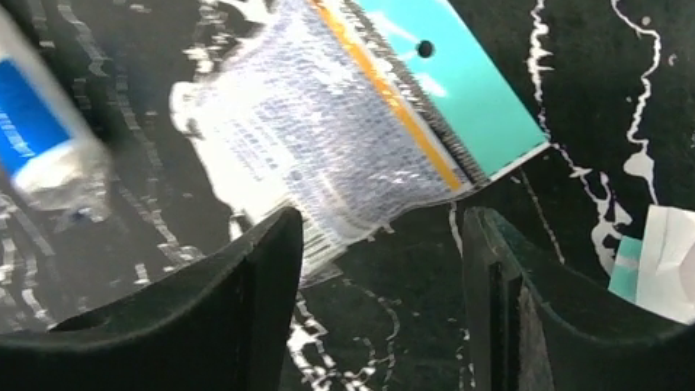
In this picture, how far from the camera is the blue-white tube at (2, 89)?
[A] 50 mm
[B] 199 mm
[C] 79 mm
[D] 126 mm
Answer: [B] 199 mm
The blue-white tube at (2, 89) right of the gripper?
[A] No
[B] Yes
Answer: [A] No
